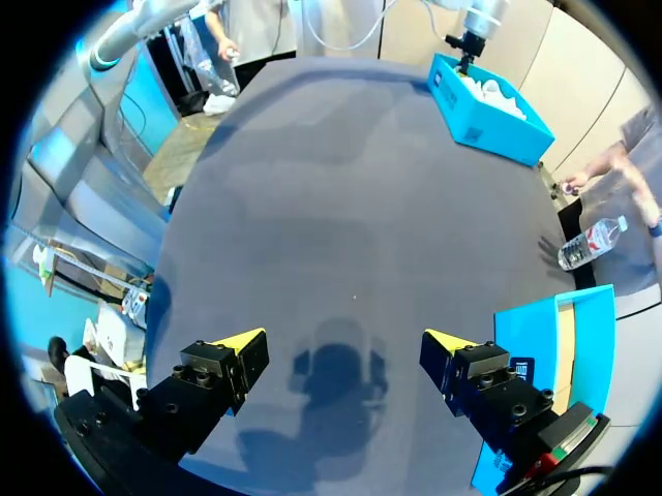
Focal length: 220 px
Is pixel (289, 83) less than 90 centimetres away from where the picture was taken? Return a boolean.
true
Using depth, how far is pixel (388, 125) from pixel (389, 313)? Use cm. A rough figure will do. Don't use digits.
forty-two centimetres
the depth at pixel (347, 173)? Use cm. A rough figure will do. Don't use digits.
thirty-nine centimetres
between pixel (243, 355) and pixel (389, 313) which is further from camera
pixel (389, 313)
